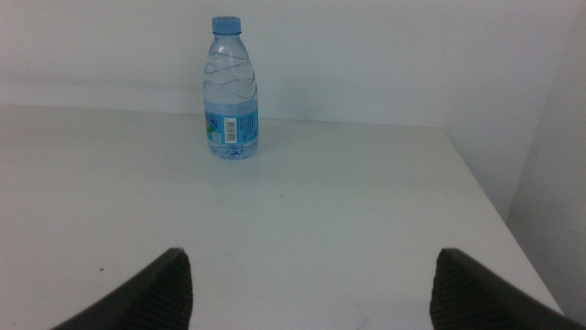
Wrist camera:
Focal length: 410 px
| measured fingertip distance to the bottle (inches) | 15.4 |
